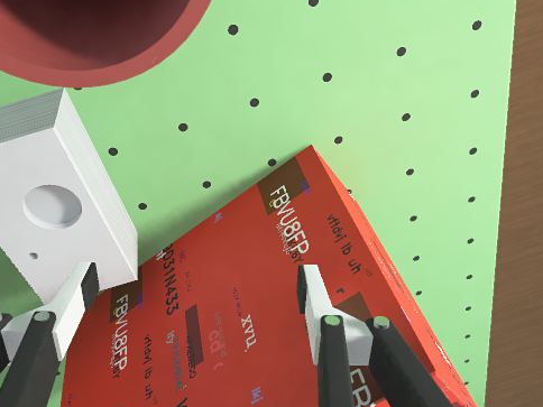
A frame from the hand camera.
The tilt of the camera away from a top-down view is 39 deg.
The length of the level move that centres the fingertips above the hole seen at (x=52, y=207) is 57 mm.
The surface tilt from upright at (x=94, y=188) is 1 deg.
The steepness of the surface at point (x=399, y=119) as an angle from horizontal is 0 deg.
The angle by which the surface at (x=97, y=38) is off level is 90 deg.
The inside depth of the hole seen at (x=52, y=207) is 5 mm.
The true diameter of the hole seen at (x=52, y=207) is 24 mm.
